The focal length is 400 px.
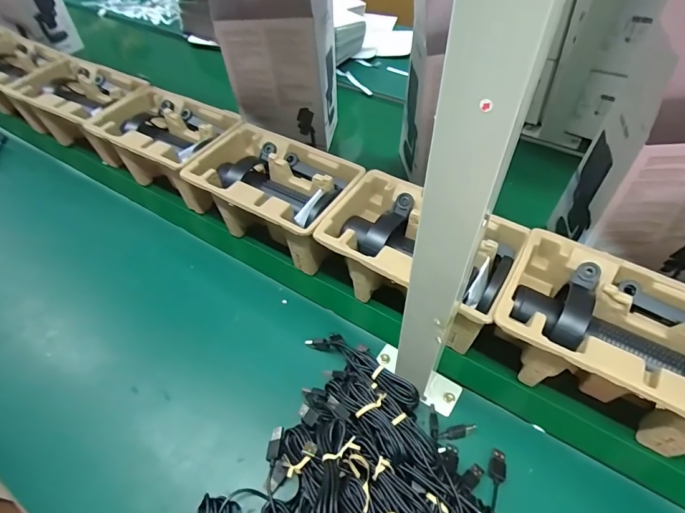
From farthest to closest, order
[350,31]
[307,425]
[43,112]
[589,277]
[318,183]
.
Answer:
[350,31] > [43,112] > [318,183] > [589,277] > [307,425]

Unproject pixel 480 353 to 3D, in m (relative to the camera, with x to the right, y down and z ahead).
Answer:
(0.176, 0.124, 0.515)

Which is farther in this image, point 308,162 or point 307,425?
point 308,162

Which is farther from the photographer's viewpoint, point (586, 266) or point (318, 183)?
point (318, 183)

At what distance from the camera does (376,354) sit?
48.4 cm

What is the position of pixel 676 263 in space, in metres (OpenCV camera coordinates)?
(0.401, 0.008, 0.484)

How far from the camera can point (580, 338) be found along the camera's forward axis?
1.286 ft

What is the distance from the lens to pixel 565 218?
0.550 m

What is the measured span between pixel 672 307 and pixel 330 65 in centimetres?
58.7

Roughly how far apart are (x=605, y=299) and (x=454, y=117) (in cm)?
33.0

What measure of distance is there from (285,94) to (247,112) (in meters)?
0.074

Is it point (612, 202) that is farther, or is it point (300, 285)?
point (300, 285)

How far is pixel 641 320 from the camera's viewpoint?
425 millimetres

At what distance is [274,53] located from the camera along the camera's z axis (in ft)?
2.006

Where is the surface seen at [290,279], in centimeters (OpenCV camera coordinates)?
(-7.5, 3.3, 57.7)

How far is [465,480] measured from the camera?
1.274 ft

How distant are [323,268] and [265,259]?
9.6 centimetres

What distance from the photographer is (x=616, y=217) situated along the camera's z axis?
43.8cm

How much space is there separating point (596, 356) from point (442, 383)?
0.510 ft

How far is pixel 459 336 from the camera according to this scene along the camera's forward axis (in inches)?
18.27

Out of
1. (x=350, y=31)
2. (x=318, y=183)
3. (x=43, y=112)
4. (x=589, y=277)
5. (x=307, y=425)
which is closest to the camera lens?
(x=307, y=425)

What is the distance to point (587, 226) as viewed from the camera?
478 mm

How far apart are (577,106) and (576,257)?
1.222 ft
